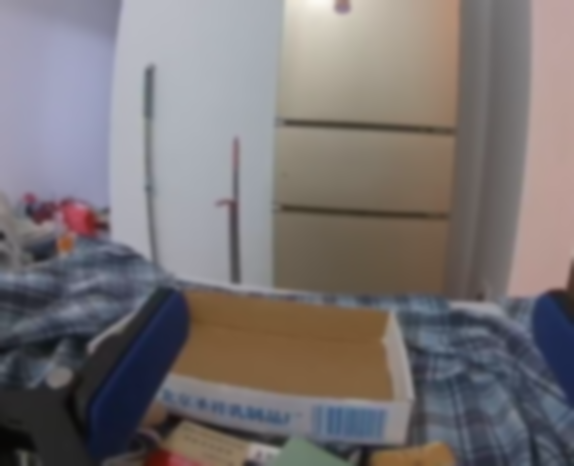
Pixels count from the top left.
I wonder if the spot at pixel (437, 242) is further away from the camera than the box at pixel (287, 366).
yep

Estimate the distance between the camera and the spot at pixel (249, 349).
40.5 centimeters

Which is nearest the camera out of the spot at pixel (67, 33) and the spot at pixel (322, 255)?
the spot at pixel (322, 255)

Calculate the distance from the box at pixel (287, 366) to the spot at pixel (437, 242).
87.4 centimeters

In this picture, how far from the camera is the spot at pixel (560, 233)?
112.9 centimeters

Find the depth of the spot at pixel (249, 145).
168.3 centimeters

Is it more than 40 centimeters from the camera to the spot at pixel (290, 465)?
nope

